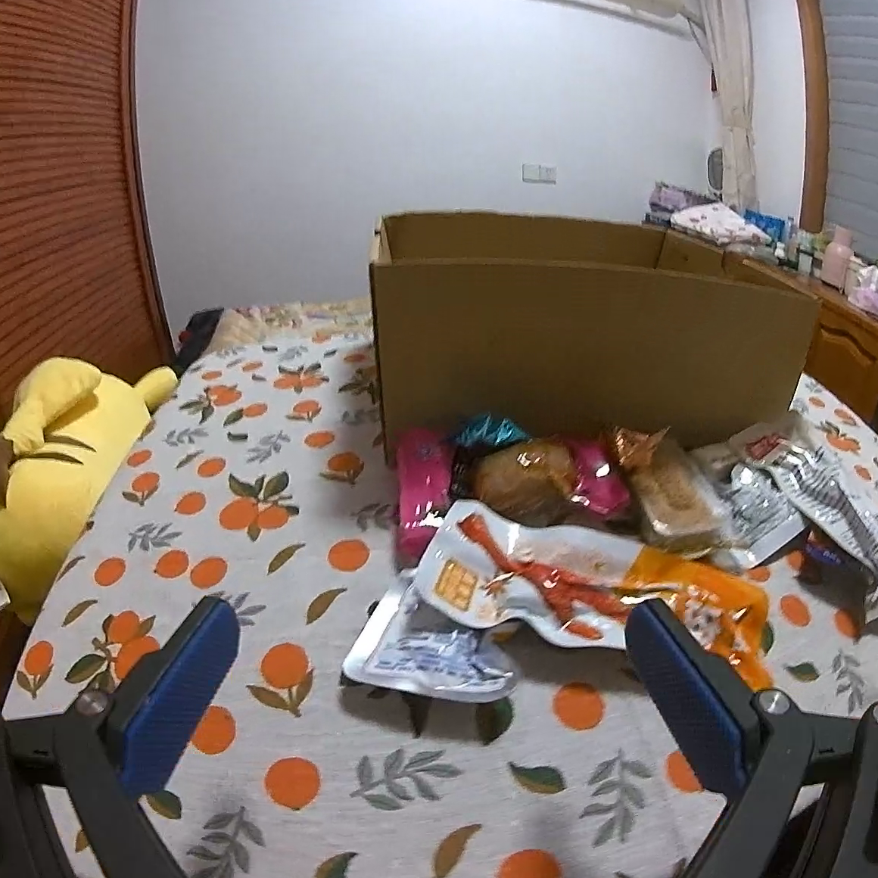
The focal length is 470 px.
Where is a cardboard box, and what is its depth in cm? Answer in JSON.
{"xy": [553, 325], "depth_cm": 22.9}
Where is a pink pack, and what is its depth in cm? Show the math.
Location: (423, 452)
Endpoints: (399, 496), (448, 496)
Size in pixels = 448 - 399 = 49 px
Real size ≈ 2.4 cm
Distance from the camera = focal length × real size / size in pixels = 470 × 2.4 / 49 = 23.0 cm
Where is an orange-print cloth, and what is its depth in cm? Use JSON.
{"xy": [326, 807], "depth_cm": 12.7}
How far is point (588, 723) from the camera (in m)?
0.152
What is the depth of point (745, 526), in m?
0.219
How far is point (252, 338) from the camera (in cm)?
105.0
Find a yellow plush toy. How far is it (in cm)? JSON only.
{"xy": [74, 424], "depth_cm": 46.8}
